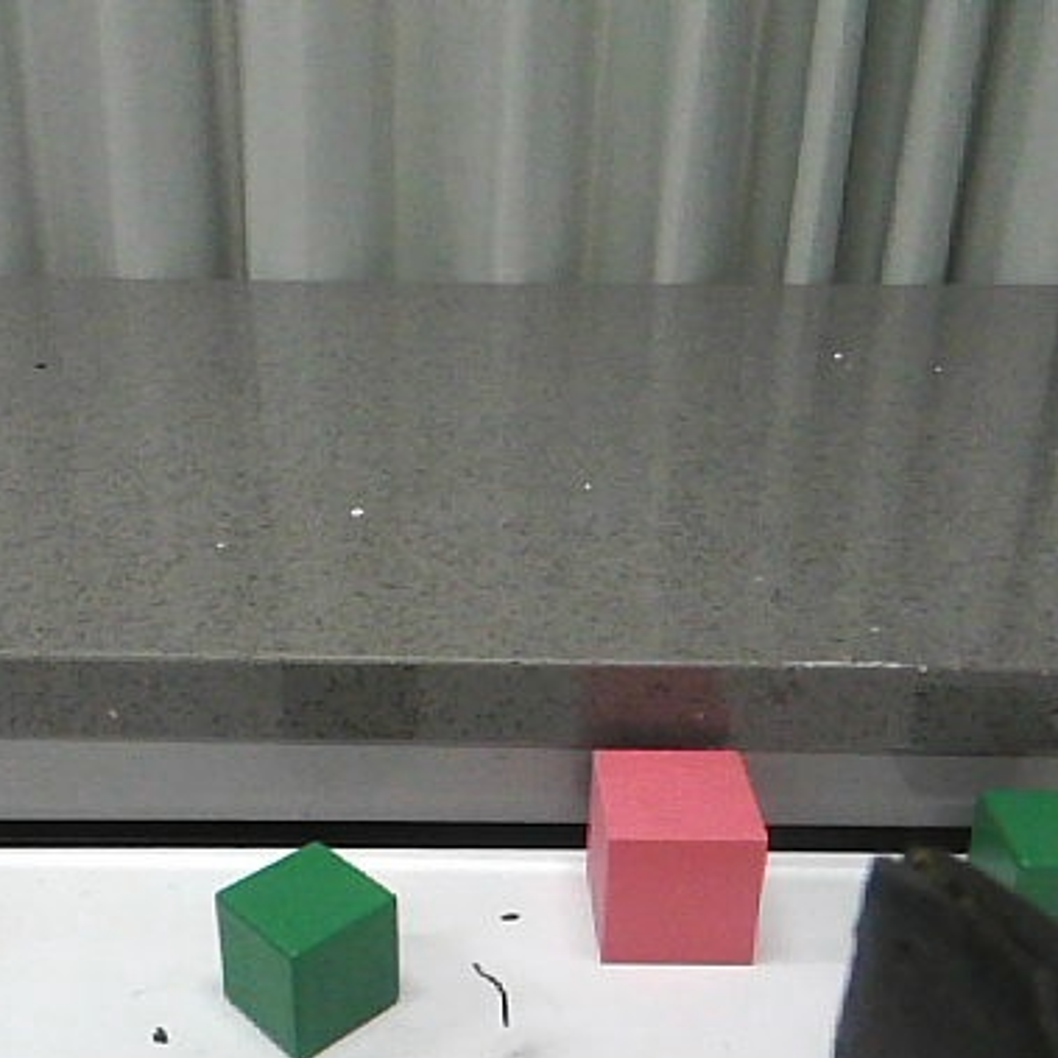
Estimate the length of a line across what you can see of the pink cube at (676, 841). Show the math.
True size: about 8.1 cm
Edge pixels: (676, 752), (676, 961)
Size in pixels = 961 - 752 = 209 px
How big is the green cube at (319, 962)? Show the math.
True size: about 6.5 cm
Edge pixels: (262, 871), (359, 1024)
Size in pixels = sqrt((359 - 262)^2 + (1024 - 871)^2) = 181 px
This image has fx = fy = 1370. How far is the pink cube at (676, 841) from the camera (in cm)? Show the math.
Distance from the camera = focal length * true size / size in pixels = 1370 * 8.1 / 209 = 53.1 cm
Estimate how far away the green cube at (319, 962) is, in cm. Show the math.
Distance from the camera = focal length * true size / size in pixels = 1370 * 6.5 / 181 = 49.2 cm
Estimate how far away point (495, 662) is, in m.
0.553
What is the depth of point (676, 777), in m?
0.539
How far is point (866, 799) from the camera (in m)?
0.583
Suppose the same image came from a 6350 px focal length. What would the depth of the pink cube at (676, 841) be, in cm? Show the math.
Distance from the camera = focal length * true size / size in pixels = 6350 * 8.1 / 209 = 246.1 cm
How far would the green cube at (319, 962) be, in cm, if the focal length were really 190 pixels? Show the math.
Distance from the camera = focal length * true size / size in pixels = 190 * 6.5 / 181 = 6.8 cm
